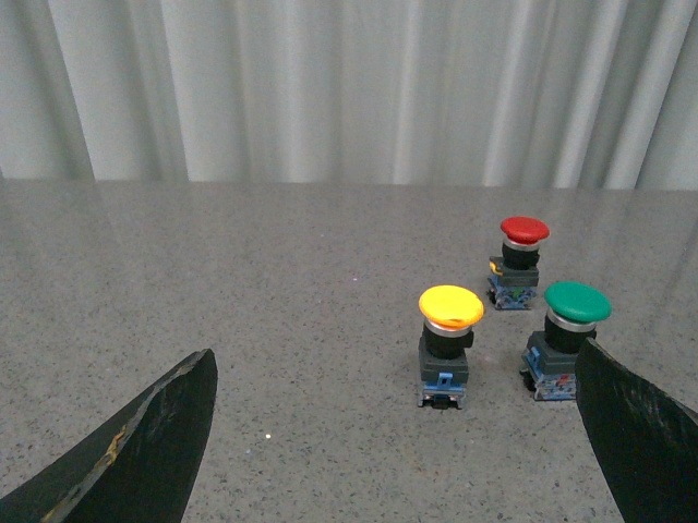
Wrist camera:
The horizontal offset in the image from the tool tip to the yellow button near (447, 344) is 5.2 centimeters right.
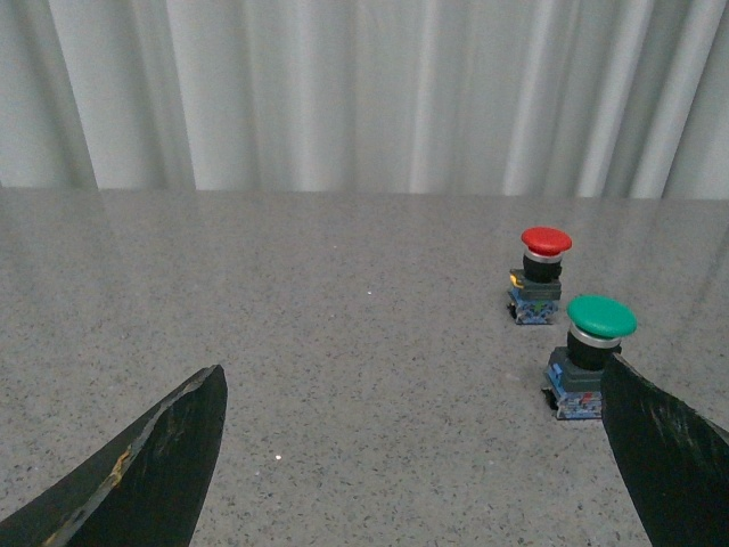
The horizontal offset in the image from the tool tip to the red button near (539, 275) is 13.5 centimeters right.
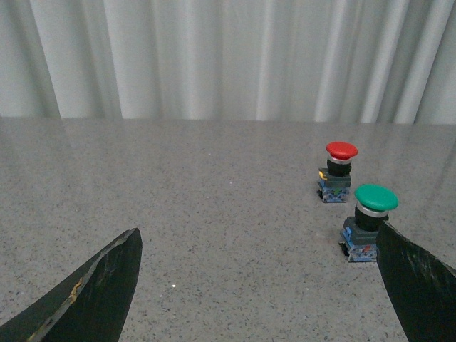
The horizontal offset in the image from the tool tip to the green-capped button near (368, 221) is 12.9 centimeters right.
